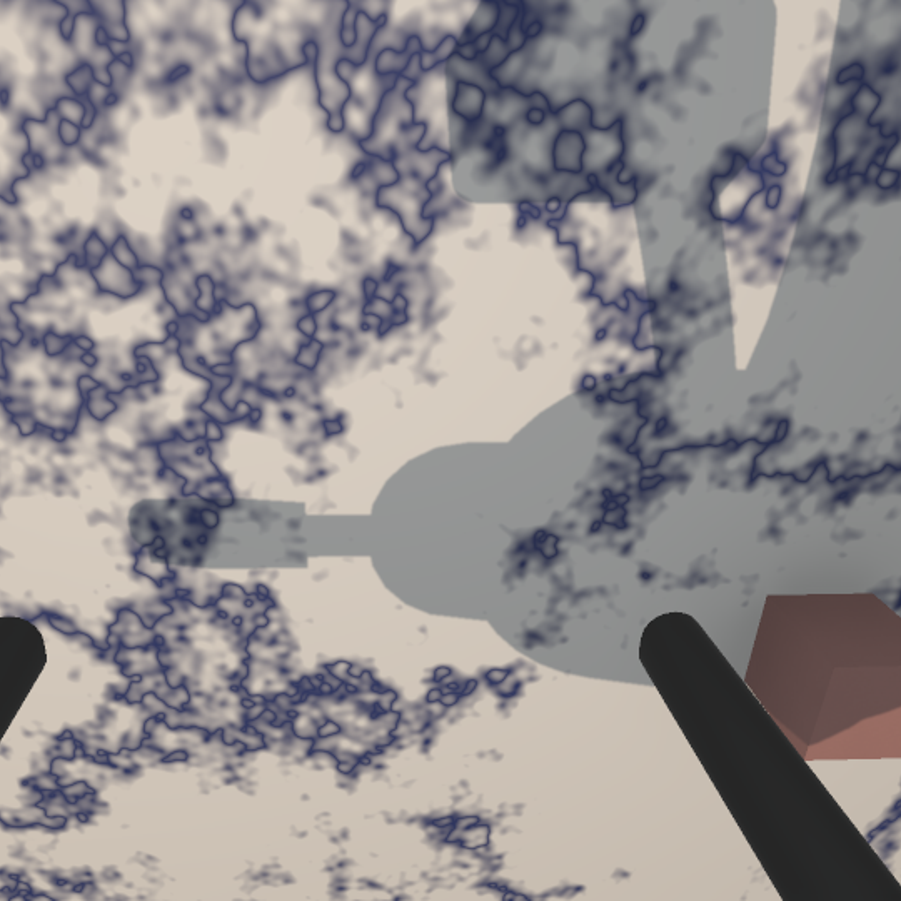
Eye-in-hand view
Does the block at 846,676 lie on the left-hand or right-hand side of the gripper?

right

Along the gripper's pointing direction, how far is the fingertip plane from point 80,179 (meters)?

~0.045 m

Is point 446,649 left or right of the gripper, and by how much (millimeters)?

26 mm to the right

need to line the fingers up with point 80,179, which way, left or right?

left

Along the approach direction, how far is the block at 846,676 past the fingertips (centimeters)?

~2.4 cm

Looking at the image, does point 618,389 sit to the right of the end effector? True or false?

true

